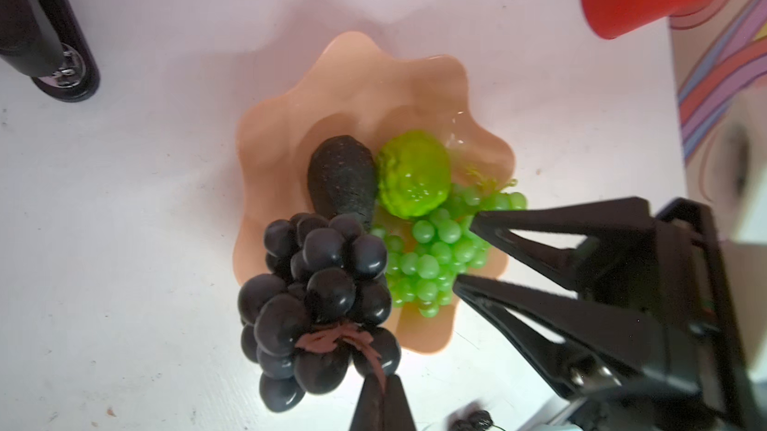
In this shot, the vertical image direction of the green grapes with respect to the bumpy green ball is down.
For the bowl seen at (355, 56) versus the avocado in the camera frame, the vertical direction is up.
